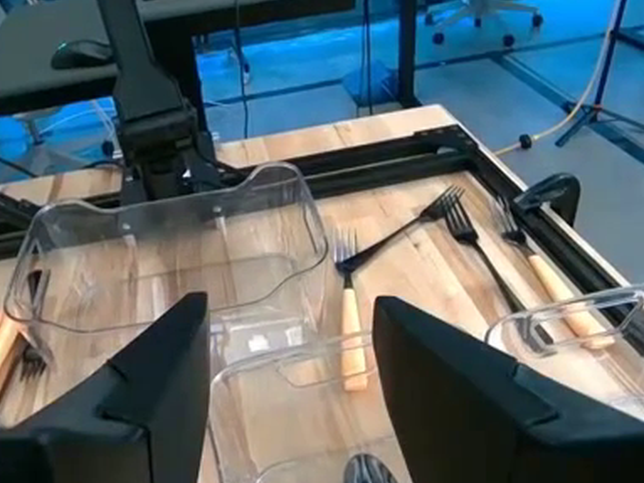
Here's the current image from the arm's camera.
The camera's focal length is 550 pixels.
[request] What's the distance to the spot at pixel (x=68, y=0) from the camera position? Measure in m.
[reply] 1.3 meters
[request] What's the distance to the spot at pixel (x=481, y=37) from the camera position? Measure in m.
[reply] 3.4 meters
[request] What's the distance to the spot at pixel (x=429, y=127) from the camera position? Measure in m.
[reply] 0.8 meters
